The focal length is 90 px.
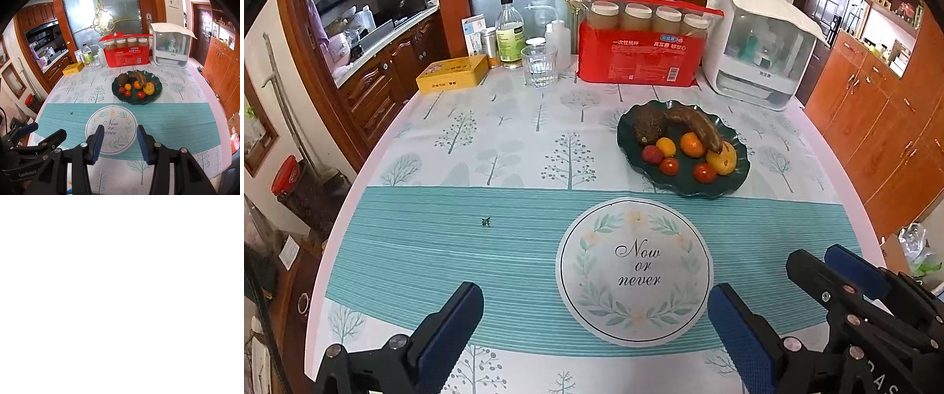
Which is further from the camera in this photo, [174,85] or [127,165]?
[174,85]

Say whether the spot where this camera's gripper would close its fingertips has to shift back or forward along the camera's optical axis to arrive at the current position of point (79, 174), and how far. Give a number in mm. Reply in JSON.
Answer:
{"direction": "back", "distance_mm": 87}

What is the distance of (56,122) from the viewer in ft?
1.246

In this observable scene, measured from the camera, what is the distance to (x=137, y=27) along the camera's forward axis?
525 millimetres

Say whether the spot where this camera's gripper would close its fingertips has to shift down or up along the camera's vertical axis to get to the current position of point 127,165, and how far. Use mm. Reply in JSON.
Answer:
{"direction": "down", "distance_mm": 159}

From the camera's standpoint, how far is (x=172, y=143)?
25.7 centimetres

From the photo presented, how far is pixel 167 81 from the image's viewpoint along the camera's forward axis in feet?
1.471

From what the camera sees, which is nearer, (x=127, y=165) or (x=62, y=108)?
(x=127, y=165)

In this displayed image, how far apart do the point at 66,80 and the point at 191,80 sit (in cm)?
89.6

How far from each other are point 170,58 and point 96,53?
1.848 ft

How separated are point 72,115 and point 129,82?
0.329 metres

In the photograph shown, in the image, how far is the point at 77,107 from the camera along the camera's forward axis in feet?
1.385

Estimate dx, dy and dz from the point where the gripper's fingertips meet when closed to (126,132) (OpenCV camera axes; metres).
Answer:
(0.020, 0.066, 0.185)

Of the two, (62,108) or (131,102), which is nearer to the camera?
(131,102)

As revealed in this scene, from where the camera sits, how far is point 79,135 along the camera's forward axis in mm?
327

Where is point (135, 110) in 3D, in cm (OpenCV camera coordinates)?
(6.1, 3.2, 36.4)

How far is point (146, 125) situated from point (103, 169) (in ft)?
0.708

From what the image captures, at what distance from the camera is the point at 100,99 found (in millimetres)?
433

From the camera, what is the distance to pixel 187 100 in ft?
1.150

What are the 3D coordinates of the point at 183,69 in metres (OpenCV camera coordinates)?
(0.447, -0.236, 0.503)

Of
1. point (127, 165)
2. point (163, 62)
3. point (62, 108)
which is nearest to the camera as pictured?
point (127, 165)

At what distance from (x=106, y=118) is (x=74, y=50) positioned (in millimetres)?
745

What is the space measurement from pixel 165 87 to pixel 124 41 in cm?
35.4

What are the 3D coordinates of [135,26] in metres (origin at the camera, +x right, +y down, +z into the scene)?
(0.118, -0.599, 0.524)

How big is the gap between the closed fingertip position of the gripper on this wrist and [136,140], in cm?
19.1

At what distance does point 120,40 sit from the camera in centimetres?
45.7

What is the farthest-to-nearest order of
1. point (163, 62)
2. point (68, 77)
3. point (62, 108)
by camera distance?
point (68, 77)
point (163, 62)
point (62, 108)
